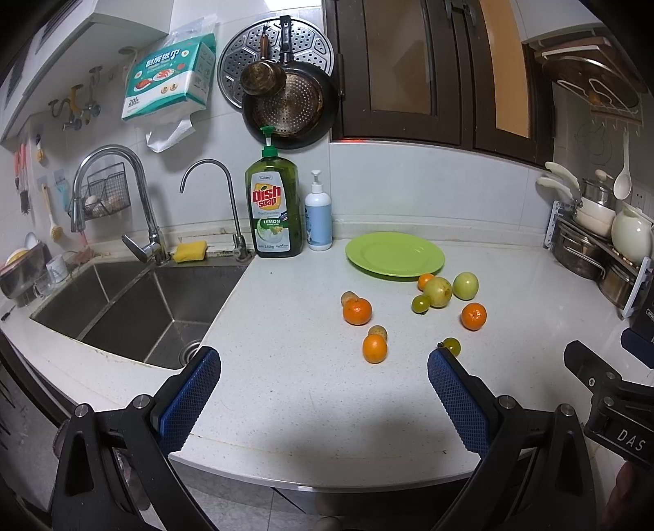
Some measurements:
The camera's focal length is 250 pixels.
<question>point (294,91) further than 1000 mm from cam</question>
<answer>no</answer>
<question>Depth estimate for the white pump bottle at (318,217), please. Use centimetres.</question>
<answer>54.9 cm</answer>
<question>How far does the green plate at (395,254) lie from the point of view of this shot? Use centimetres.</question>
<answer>55.3 cm</answer>
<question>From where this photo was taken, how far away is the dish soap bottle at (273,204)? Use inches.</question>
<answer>19.9 in</answer>
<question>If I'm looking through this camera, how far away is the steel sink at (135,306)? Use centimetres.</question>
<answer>54.0 cm</answer>
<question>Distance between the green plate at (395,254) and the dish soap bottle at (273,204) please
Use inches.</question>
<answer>11.4 in</answer>
